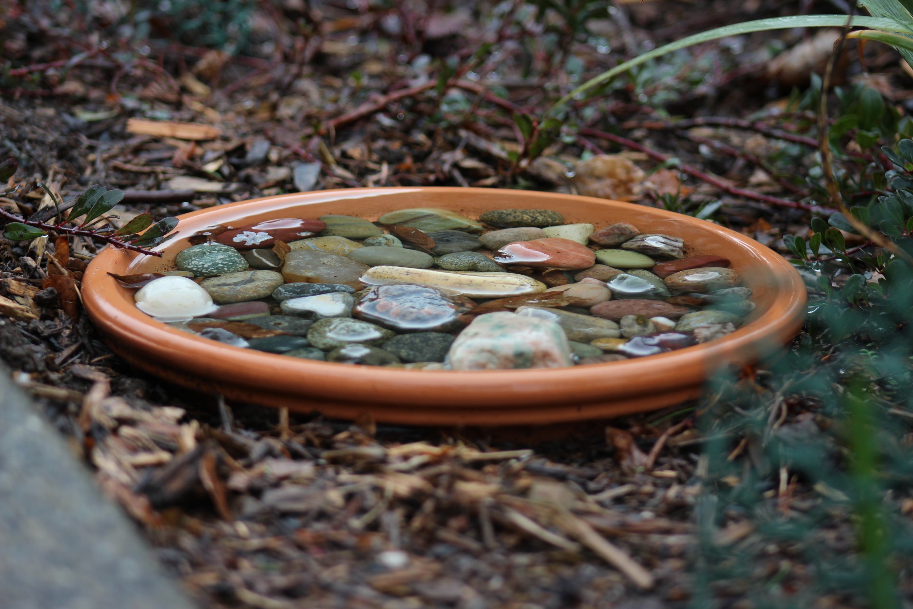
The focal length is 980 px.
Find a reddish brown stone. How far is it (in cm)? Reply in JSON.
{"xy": [269, 233], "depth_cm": 56.6}
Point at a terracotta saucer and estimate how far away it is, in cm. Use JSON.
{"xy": [449, 384], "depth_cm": 40.4}
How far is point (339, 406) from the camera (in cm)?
41.5
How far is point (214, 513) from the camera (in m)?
0.373
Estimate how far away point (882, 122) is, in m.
0.638
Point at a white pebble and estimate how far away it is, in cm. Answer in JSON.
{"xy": [174, 300], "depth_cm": 47.5}
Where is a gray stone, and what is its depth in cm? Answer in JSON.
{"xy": [392, 258], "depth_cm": 54.5}
